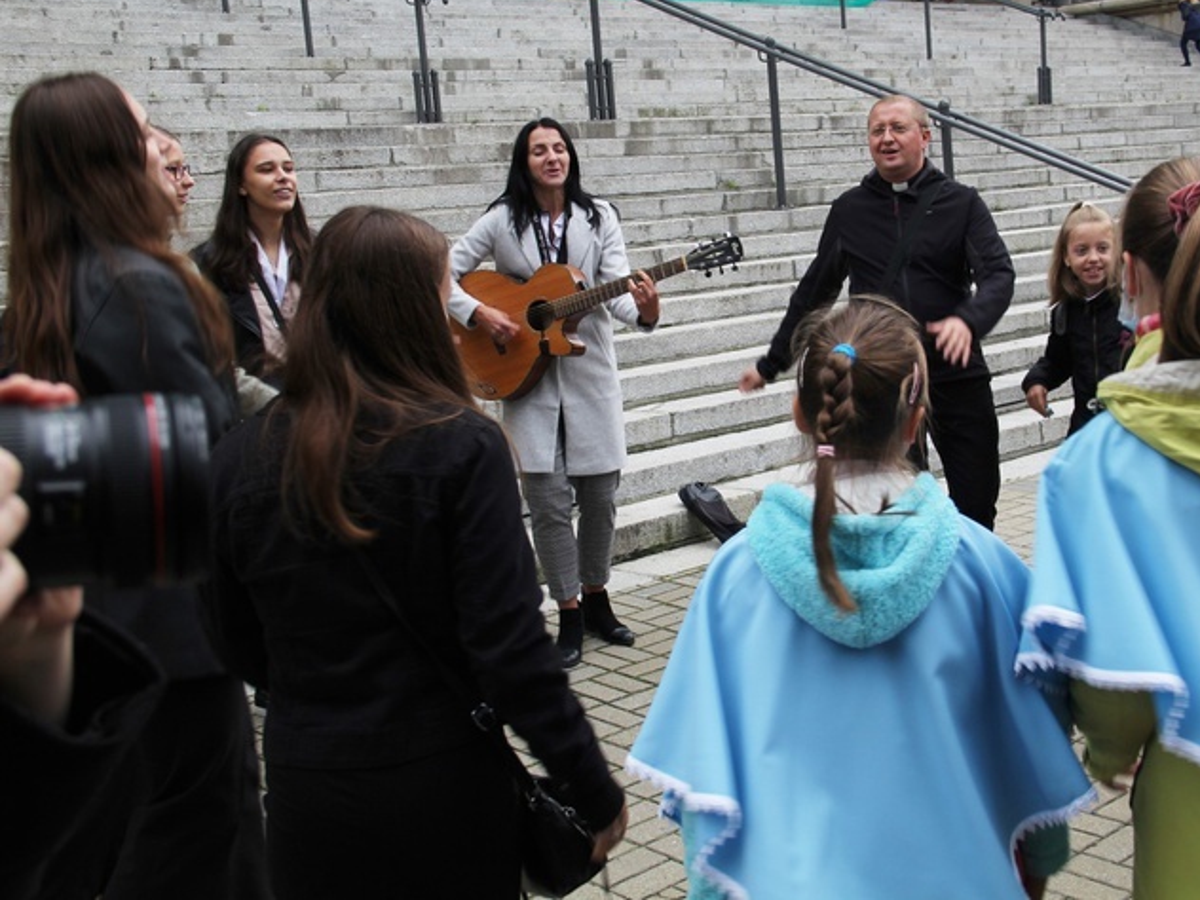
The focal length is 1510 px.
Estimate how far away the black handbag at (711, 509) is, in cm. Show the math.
Opposite edges: (688, 483), (732, 536)
Physical size ≈ 32.2 cm
Size in pixels = √((732 − 688)² + (536 − 483)²) = 69 px
Depth = focal length × physical size / size in pixels = 1510 × 32.2 / 69 = 704.7 cm
